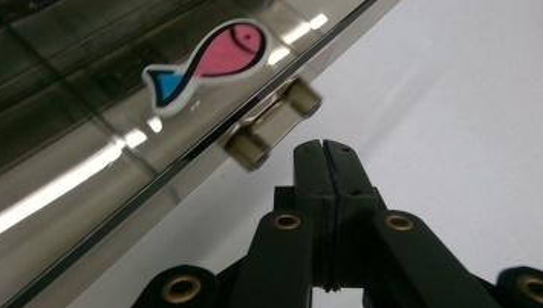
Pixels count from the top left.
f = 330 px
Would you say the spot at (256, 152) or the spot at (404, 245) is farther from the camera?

That would be the spot at (256, 152).

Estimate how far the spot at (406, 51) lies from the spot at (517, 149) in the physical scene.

Estimated: 10.1 cm.

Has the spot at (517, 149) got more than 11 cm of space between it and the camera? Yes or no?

Yes

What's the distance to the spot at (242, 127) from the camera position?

I'd say 9.9 cm.

